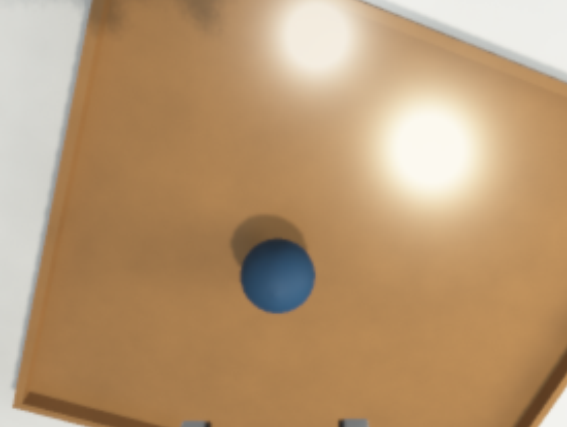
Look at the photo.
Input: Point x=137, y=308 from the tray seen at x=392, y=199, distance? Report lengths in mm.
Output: 161
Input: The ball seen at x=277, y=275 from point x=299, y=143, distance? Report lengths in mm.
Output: 68
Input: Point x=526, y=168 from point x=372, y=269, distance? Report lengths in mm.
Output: 99
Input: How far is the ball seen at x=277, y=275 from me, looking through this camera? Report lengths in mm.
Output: 310
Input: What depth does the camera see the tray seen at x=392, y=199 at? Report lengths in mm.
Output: 331
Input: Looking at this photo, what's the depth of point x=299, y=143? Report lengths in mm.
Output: 321
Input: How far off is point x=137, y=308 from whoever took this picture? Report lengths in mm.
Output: 365
